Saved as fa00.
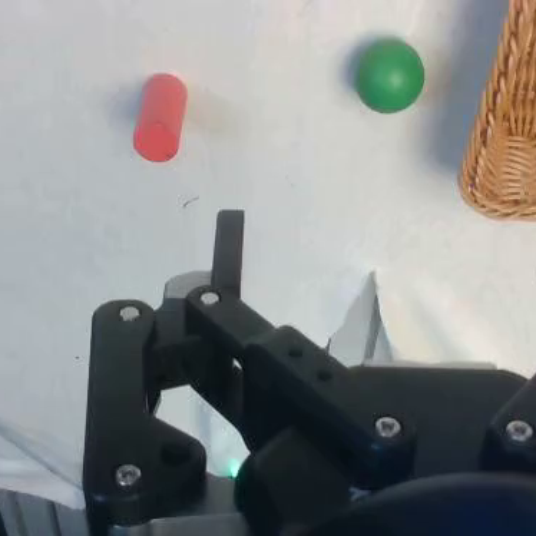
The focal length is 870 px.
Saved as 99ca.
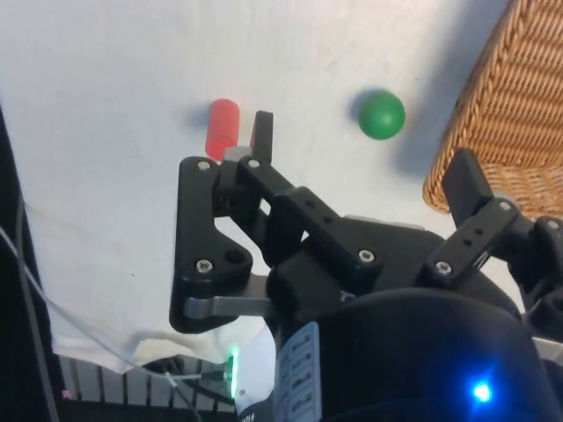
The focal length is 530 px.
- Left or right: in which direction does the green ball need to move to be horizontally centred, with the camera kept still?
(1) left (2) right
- (1)
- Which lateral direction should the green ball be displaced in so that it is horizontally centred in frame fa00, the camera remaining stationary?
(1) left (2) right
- (1)
